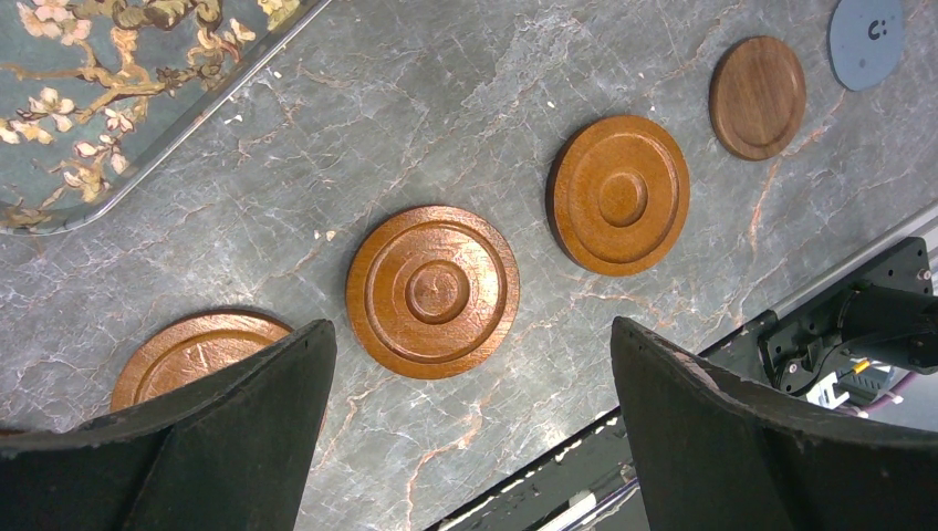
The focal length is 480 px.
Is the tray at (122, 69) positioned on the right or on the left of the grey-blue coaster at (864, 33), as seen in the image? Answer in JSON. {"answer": "left"}
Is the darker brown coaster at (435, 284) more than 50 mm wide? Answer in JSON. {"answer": true}
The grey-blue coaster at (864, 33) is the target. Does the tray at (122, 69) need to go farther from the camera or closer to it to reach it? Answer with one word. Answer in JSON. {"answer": "farther"}
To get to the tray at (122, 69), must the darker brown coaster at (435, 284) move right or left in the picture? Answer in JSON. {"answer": "left"}
